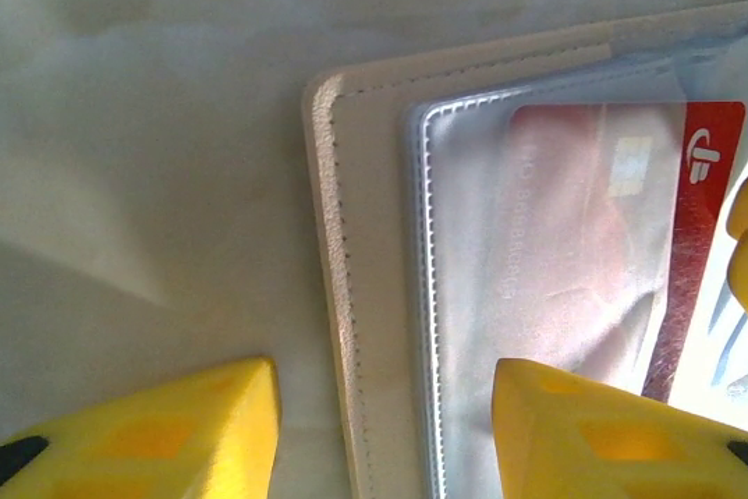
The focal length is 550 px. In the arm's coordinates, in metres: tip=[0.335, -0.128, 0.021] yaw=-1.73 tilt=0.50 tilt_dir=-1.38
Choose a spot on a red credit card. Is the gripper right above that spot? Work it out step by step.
Red credit card: pixel (713, 124)
Spot straight below the gripper: (375, 372)
Error right in the image ≈ 0.062 m
Error up in the image ≈ 0.041 m
Image right, in the arm's axes = (cos(yaw), sin(yaw)) = (cos(-1.73), sin(-1.73)) = (-0.159, -0.987)
Image up, in the arm's axes = (-sin(yaw), cos(yaw)) = (0.987, -0.159)
Move = error right × image right + error up × image up = 0.062 × (-0.159, -0.987) + 0.041 × (0.987, -0.159) = (0.031, -0.068) m
Goal = tip + move = (0.335, -0.128) + (0.031, -0.068) = (0.366, -0.196) m
Distance to move = √(0.031² + (-0.068)²) = 0.075 m
Lined up (within 0.02 m)? 0.075 ≥ 0.02, so no
